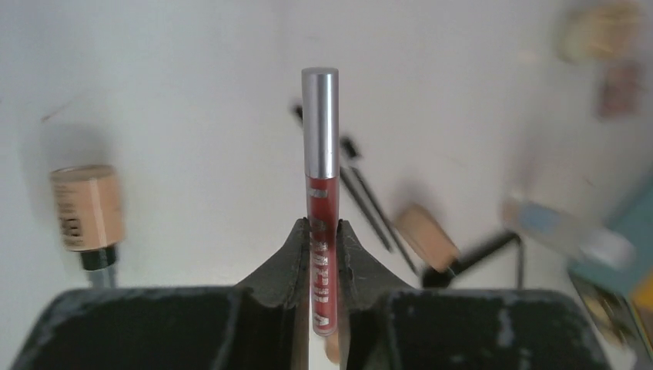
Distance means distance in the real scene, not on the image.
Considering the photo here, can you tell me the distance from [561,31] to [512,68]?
2.88 inches

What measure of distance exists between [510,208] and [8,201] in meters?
0.46

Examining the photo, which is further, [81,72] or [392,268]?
[392,268]

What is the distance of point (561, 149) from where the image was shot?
0.40 m

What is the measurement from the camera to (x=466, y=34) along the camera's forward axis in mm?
318

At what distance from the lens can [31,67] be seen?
0.695 feet

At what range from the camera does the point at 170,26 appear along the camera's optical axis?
233 mm

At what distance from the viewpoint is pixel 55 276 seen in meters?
0.24

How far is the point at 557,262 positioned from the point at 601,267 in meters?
0.05

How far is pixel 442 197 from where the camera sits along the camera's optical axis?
353mm

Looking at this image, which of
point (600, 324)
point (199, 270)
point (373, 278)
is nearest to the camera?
point (373, 278)

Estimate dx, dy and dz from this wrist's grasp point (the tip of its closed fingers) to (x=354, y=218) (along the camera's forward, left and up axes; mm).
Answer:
(173, -27, -13)

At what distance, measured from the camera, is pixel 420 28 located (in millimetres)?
300

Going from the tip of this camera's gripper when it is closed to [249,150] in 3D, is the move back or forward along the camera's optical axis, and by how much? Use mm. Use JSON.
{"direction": "forward", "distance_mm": 123}

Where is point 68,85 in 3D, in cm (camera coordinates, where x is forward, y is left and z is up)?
(22.1, 17.5, 6.8)

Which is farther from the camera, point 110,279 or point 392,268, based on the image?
point 392,268

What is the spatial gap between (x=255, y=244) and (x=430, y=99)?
0.707ft

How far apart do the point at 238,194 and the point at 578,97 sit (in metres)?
0.41

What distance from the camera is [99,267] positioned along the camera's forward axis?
0.750 feet

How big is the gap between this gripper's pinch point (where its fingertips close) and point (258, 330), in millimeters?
114

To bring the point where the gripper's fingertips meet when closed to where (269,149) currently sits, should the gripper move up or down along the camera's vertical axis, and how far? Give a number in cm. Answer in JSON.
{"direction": "up", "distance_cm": 4.8}

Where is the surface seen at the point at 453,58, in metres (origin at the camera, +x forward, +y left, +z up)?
(0.320, -0.122, 0.124)

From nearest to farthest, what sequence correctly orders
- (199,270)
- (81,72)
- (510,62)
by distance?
(81,72), (199,270), (510,62)

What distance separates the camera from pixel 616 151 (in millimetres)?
437

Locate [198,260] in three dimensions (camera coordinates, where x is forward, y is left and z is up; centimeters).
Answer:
(27.9, 11.0, -6.3)

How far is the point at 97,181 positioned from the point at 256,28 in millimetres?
157

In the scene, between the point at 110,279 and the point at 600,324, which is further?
the point at 600,324
